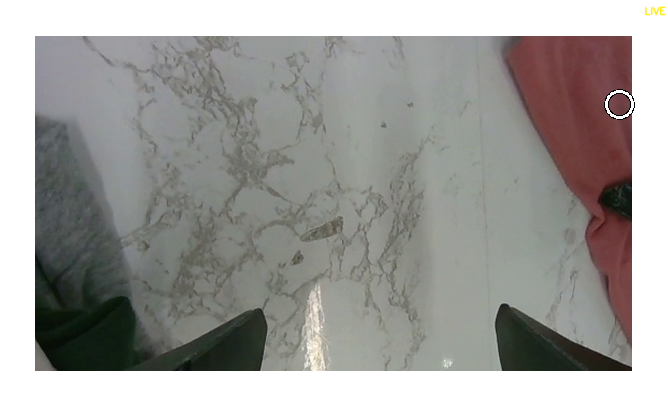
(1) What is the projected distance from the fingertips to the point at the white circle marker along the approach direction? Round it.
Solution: 9 in
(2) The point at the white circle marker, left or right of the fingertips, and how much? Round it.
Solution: right by 7 in
